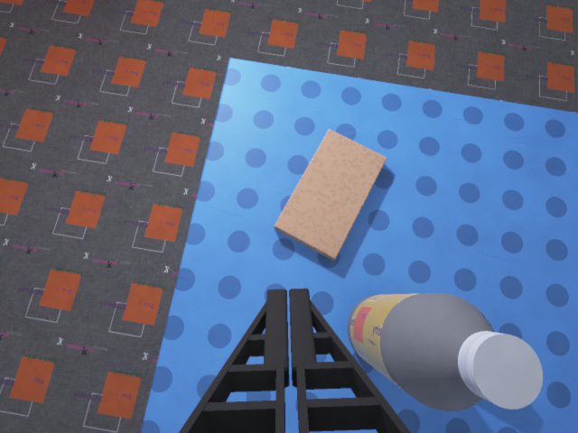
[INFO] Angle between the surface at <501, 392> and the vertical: 90 deg
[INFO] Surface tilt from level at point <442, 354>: 63 deg
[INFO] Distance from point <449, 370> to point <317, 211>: 201 mm
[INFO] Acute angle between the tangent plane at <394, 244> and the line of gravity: 90 deg
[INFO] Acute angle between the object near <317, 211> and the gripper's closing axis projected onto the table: 60 deg
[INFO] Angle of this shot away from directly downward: 13 deg
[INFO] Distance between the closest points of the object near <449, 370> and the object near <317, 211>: 47 mm
